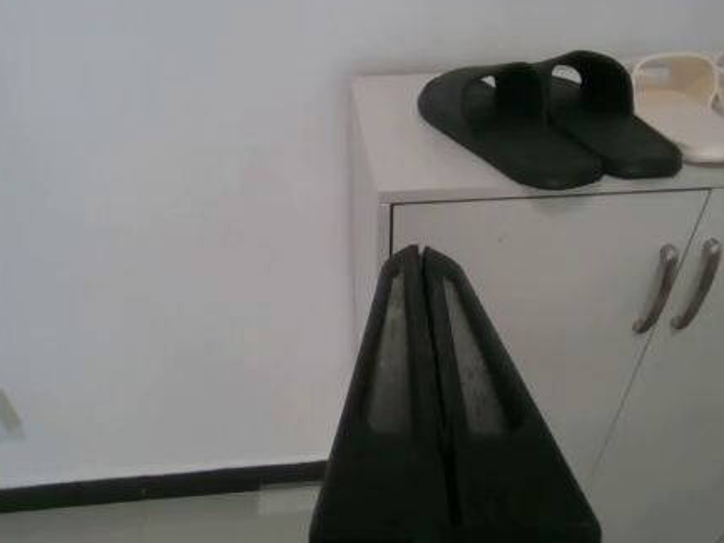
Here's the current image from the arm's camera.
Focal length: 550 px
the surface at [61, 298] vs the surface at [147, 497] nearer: the surface at [61, 298]
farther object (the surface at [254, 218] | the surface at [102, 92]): the surface at [254, 218]
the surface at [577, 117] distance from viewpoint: 19 in
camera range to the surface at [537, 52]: 27 in
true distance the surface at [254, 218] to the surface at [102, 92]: 9 in
